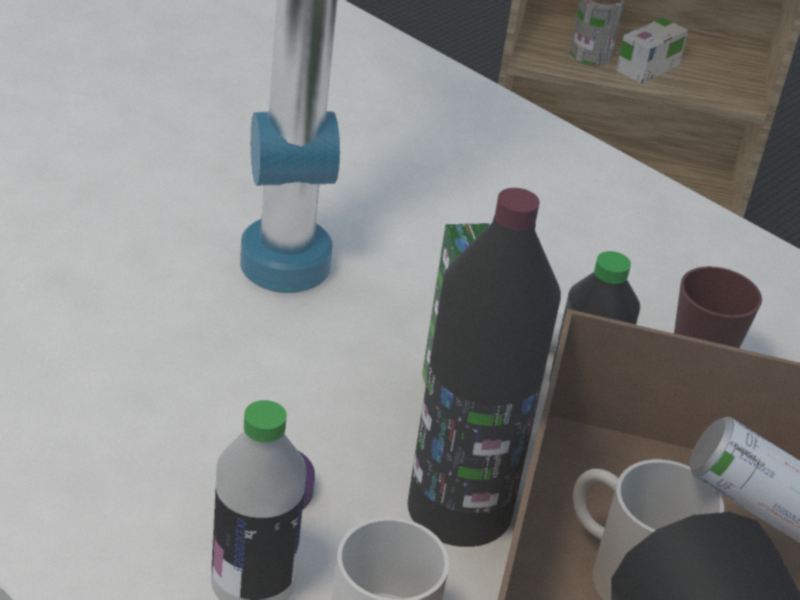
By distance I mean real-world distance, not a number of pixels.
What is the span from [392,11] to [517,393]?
2632 millimetres

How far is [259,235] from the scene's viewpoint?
4.841ft

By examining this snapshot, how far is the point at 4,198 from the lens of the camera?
153.6 cm

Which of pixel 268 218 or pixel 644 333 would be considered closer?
pixel 644 333

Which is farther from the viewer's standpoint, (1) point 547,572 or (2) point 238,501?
(1) point 547,572

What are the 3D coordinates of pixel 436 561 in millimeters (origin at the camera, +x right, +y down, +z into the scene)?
(27, 193, 1128)

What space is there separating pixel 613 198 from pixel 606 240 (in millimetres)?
81

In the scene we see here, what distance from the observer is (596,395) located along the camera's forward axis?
1341 mm

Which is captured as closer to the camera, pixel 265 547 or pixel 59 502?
pixel 265 547

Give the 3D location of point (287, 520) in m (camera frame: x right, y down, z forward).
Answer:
(-0.081, 0.160, 1.108)

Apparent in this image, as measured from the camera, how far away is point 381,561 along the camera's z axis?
1160 millimetres

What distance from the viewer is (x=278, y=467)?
1.084 metres

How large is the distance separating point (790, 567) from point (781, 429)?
12.5 centimetres

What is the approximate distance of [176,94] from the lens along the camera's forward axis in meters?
1.726

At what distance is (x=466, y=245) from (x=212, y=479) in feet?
0.935

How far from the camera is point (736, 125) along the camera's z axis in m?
3.176

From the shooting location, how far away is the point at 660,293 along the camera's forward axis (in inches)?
60.31
